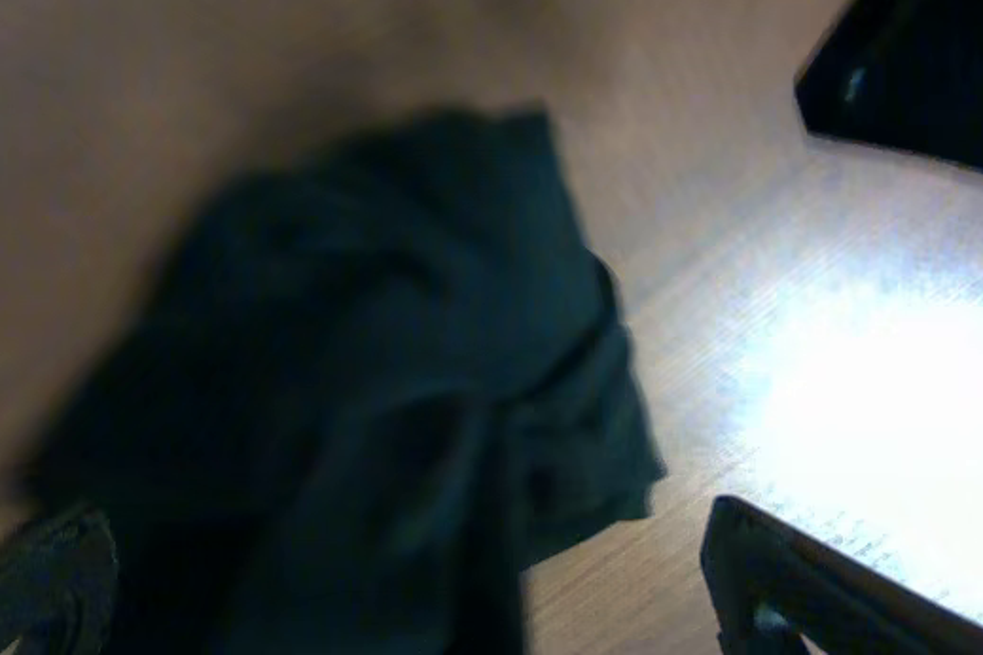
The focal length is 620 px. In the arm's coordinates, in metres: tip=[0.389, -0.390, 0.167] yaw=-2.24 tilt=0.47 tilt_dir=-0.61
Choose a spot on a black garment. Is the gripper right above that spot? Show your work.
Black garment: pixel (351, 434)
Spot straight below the gripper: (422, 415)
Gap right in the image ~ -0.025 m
Gap up in the image ~ -0.007 m
Image right, in the arm's axes = (cos(yaw), sin(yaw)) = (cos(-2.24), sin(-2.24)) = (-0.620, -0.784)
Image up, in the arm's axes = (-sin(yaw), cos(yaw)) = (0.784, -0.620)
Move = gap right * image right + gap up * image up = -0.025 * (-0.620, -0.784) + (-0.007) * (0.784, -0.620) = (0.010, 0.024) m
Goal = tip + move = (0.389, -0.390) + (0.010, 0.024) = (0.399, -0.366) m
Distance to move = sqrt(0.010**2 + 0.024**2) = 0.026 m
Lined up (within 0.02 m)? 0.026 >= 0.02, so no
